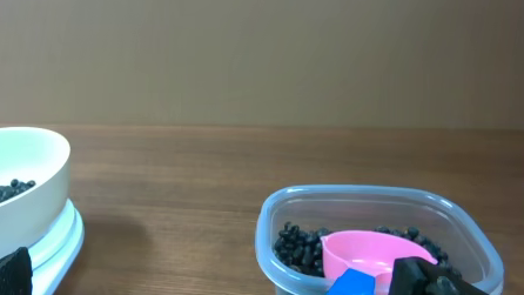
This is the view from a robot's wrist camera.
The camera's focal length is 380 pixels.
Lateral shift needed to align the end effector with the pink scoop @ [360, 250] (metres)? Return JSON. Count left as positive.
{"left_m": -0.112}
How far in the gripper's pointing direction does the pink scoop @ [360, 250] lie beyond the fingertips (metres)? Return JSON.
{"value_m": 0.163}
